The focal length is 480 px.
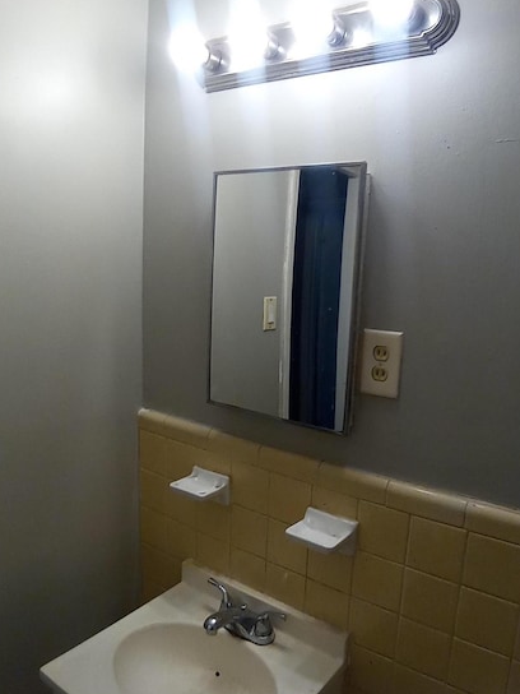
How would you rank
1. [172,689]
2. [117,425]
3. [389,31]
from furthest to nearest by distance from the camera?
[117,425]
[172,689]
[389,31]

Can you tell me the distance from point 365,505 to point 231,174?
79 cm

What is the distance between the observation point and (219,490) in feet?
3.90

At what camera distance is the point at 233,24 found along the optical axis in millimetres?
1085

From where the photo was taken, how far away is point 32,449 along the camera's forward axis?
3.88ft

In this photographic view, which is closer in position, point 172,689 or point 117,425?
point 172,689

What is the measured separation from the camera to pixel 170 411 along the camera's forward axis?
1346 mm

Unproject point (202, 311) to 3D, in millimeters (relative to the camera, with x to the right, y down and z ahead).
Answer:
(-143, -88, 1237)

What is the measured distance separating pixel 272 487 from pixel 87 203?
32.2 inches

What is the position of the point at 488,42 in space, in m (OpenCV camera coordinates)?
(0.39, -0.51, 0.79)

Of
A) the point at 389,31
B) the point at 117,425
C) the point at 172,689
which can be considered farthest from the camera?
the point at 117,425

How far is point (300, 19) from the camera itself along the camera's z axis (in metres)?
0.96

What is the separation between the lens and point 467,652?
2.92ft

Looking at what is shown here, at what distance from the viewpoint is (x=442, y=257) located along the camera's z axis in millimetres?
864

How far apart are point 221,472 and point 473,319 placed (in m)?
0.72

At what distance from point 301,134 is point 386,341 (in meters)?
0.47

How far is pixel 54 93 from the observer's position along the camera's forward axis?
3.64ft

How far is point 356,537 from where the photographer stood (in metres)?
1.00

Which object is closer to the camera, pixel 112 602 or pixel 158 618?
pixel 158 618

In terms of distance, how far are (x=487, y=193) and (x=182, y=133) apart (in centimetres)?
75

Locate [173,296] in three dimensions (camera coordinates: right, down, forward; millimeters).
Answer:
(-222, -132, 1288)

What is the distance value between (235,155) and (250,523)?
0.88m

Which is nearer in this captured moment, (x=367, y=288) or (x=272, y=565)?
(x=367, y=288)
